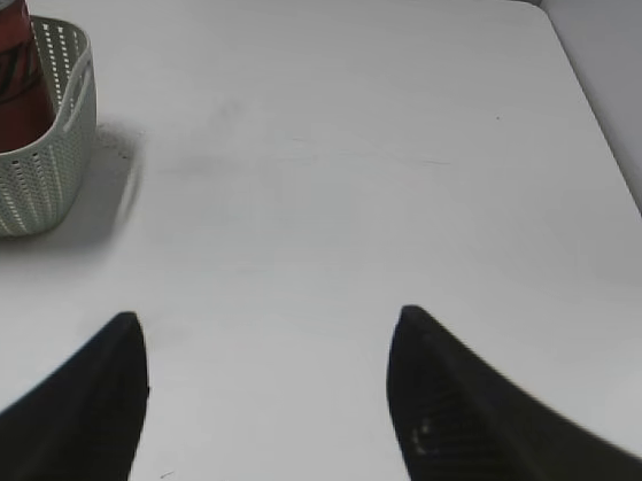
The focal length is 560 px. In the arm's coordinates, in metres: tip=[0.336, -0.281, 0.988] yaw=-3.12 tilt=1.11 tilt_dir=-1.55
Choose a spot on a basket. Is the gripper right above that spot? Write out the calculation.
Basket: at (17, 180)
Going straight down, the gripper lands: below the image
Gap right in the image ≈ -0.143 m
Gap up in the image ≈ 0.179 m
Image right, in the arm's axes = (cos(yaw), sin(yaw)) = (cos(-3.12), sin(-3.12)) = (-1.000, -0.022)
Image up, in the arm's axes = (-sin(yaw), cos(yaw)) = (0.022, -1.000)
Move = gap right · image right + gap up · image up = -0.143 · (-1.000, -0.022) + 0.179 · (0.022, -1.000) = (0.147, -0.176) m
Target = tip + move = (0.336, -0.281) + (0.147, -0.176) = (0.483, -0.457) m
Distance to move = √(0.147² + (-0.176)²) = 0.229 m
Lined up (within 0.02 m)? 0.229 ≥ 0.02, so no
